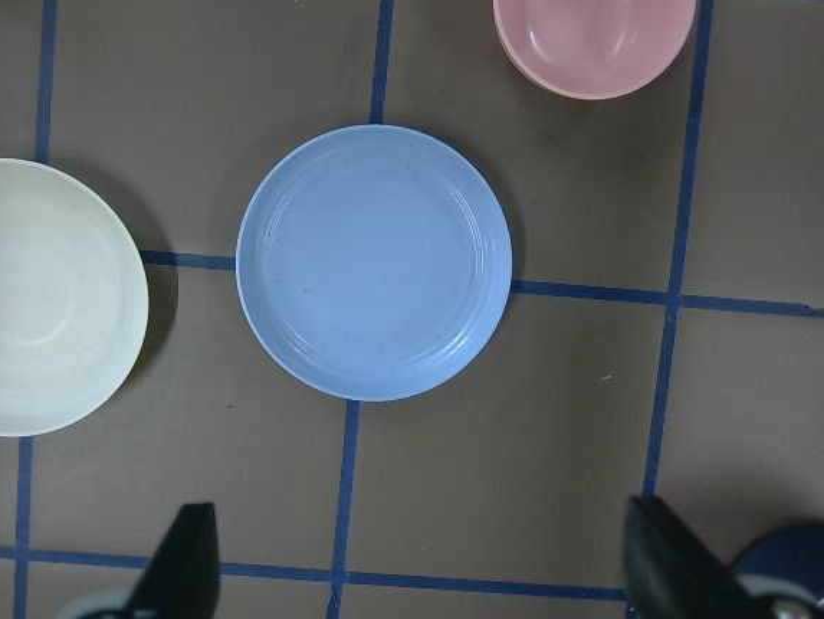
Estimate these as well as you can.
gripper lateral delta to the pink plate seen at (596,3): Right: 15 centimetres
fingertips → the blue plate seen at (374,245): 35 centimetres
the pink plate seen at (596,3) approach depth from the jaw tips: 35 centimetres
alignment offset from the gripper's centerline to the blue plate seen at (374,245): Left: 1 centimetre, up: 4 centimetres
